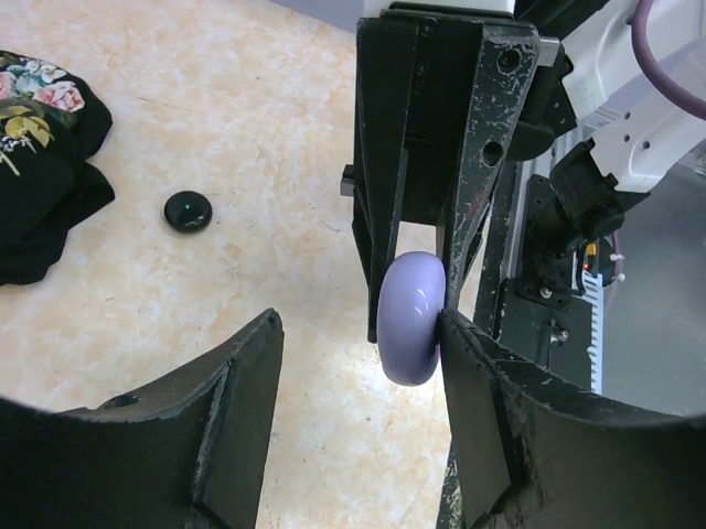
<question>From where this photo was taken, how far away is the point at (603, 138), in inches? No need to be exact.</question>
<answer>Around 16 in.</answer>
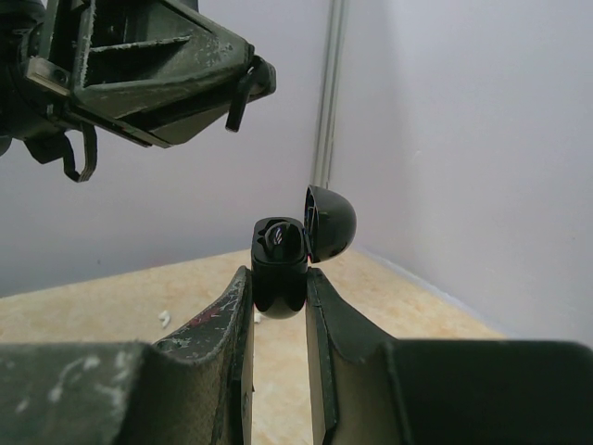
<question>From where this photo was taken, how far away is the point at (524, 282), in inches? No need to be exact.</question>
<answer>Around 23 in.</answer>
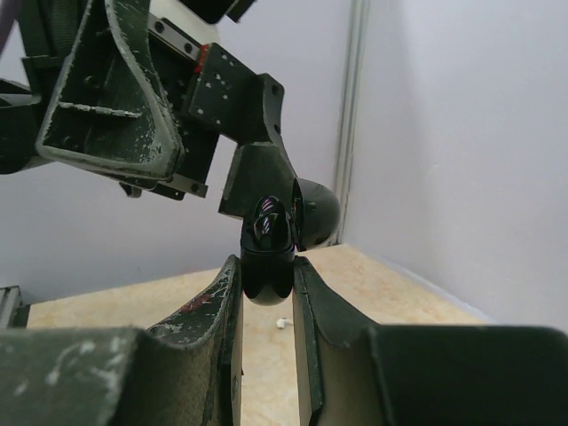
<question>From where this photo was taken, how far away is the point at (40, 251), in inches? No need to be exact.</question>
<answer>Around 25 in.</answer>
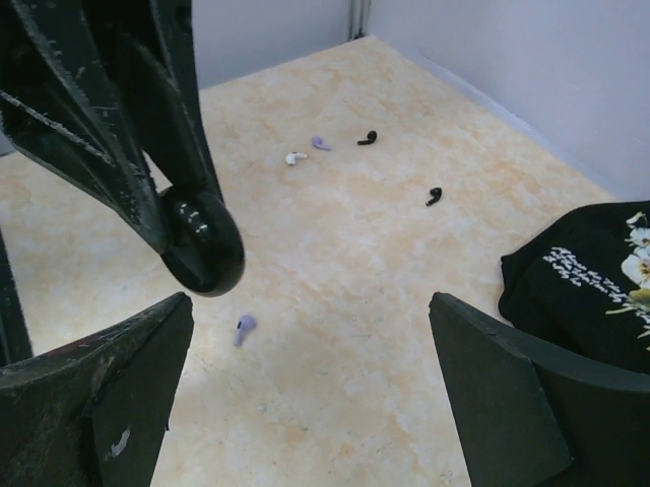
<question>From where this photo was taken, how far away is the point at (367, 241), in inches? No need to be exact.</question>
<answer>Around 19 in.</answer>
